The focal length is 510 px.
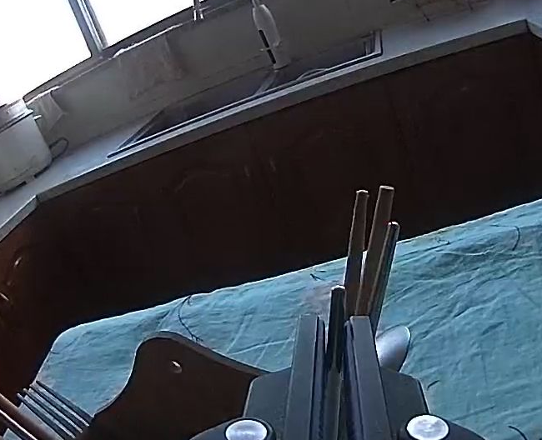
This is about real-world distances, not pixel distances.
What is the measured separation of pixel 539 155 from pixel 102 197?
114.2 cm

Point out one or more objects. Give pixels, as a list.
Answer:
- thin handle (335, 319)

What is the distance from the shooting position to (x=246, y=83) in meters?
1.423

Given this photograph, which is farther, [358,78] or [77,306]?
[77,306]

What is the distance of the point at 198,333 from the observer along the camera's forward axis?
47.8 centimetres

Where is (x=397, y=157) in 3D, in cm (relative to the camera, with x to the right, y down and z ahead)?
(29.4, -14.5, 116.7)

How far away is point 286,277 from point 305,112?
726mm

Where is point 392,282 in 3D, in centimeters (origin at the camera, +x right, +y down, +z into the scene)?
(10.6, 5.6, 44.0)

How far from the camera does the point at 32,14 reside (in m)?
1.648

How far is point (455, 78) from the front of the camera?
1043 mm

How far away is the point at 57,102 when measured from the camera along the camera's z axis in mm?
1740

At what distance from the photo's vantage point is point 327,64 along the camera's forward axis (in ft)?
3.961

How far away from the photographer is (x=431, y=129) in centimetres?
111.5

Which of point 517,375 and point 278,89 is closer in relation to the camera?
point 517,375

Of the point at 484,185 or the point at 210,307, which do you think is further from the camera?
the point at 484,185

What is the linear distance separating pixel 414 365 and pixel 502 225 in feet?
0.560

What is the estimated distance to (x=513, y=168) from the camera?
1112 mm

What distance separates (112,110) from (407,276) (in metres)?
1.500
